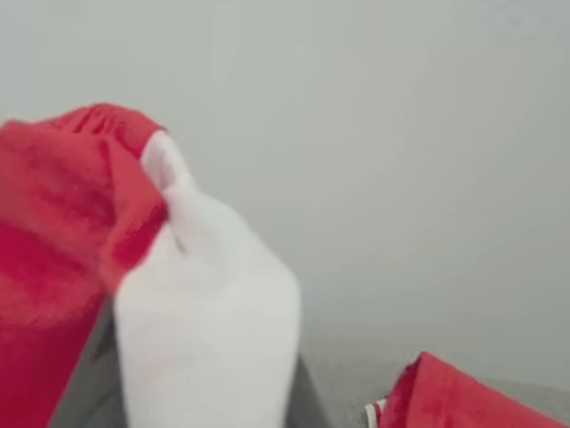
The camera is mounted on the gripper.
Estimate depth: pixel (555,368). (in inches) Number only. 24.8
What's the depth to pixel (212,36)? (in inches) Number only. 17.9
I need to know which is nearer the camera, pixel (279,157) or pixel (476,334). pixel (279,157)
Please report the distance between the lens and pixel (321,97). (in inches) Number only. 19.1
